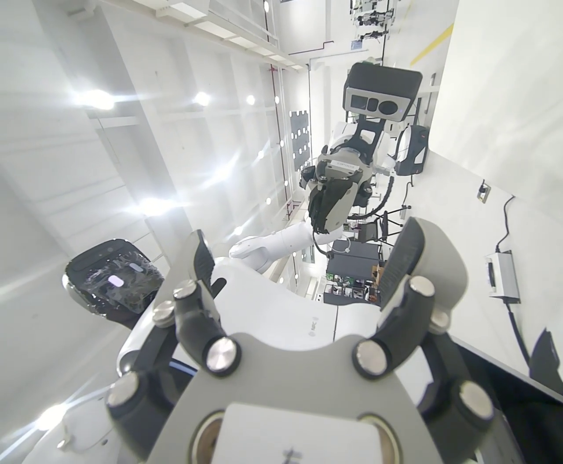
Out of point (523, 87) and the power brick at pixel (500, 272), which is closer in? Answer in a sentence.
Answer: That would be point (523, 87).
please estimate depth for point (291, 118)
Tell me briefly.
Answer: Roughly 700 cm.
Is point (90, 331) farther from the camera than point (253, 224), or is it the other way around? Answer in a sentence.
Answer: The more distant is point (253, 224).
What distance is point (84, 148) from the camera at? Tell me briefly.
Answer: Roughly 303 cm.
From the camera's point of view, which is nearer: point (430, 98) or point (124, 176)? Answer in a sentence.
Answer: Point (430, 98) is closer.
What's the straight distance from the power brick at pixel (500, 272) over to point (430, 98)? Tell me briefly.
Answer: About 257 cm, straight-line.
